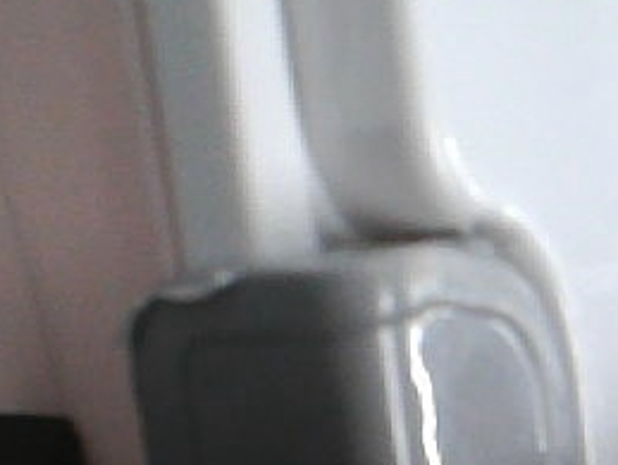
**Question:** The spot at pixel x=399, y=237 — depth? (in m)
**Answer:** 0.092 m

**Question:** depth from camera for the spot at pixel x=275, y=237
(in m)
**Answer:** 0.090 m

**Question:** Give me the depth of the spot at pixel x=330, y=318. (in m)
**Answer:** 0.075 m

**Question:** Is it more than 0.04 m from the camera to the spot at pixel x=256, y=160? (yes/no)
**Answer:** Yes

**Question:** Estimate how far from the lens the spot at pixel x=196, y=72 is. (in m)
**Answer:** 0.087 m

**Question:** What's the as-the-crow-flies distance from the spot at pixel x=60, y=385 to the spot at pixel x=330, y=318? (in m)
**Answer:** 0.036 m

